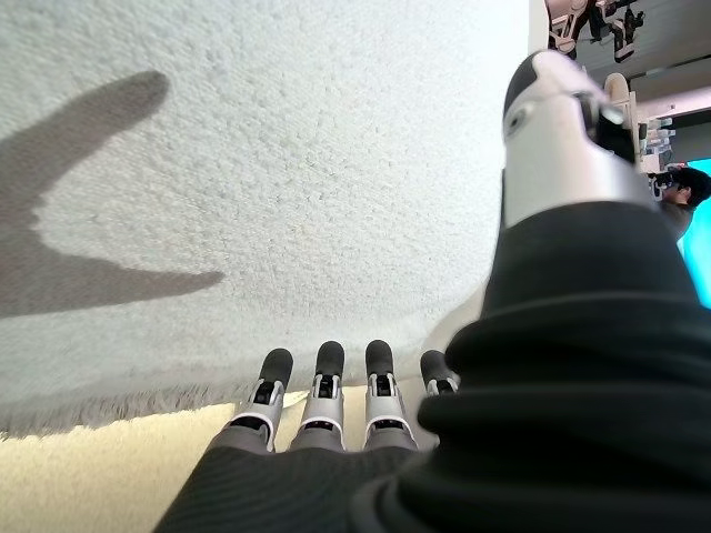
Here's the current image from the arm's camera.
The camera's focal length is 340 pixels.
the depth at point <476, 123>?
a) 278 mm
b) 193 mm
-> a)
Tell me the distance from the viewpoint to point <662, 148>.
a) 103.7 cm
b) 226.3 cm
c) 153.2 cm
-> c)
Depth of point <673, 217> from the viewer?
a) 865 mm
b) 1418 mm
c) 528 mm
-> b)
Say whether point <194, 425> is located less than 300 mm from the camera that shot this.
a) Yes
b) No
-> b)
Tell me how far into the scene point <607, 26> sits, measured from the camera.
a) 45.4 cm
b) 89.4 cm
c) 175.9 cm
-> c)
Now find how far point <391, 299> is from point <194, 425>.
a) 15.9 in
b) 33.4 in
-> a)
